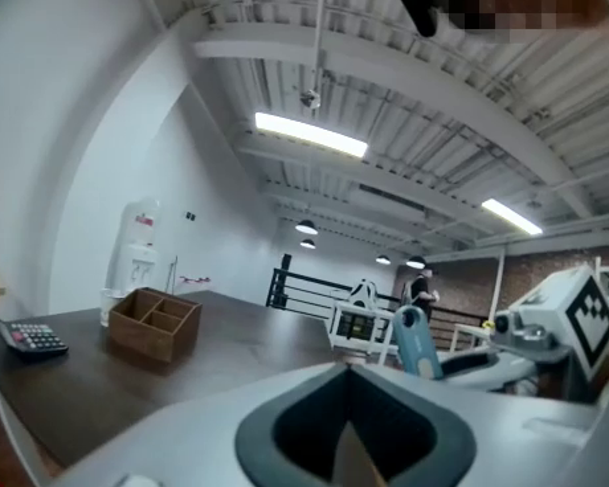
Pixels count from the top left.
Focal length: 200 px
which one is more distant the surface at (456, 274) or the knife near (419, 340)
The more distant is the surface at (456, 274).
So is the surface at (200, 177) further from the camera than 6 m, would you say?
no
Which lies at a shorter distance from the camera: the surface at (485, 334) or the surface at (282, 135)?
Looks like the surface at (485, 334).
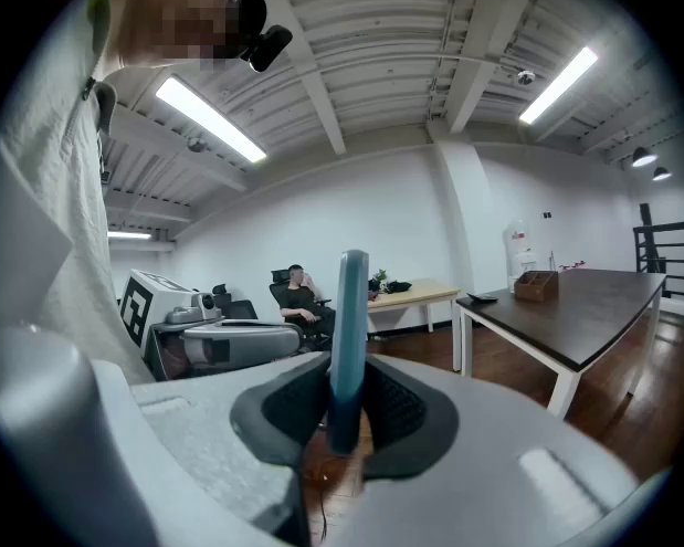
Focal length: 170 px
which one is more distant the surface at (209, 189) or the utility knife near (350, 337)
The more distant is the surface at (209, 189).
So is the surface at (378, 157) further from the camera than 5 m, would you say?
no
Which lies at a shorter distance from the camera: the surface at (354, 273) or the surface at (369, 161)?
Looks like the surface at (354, 273).
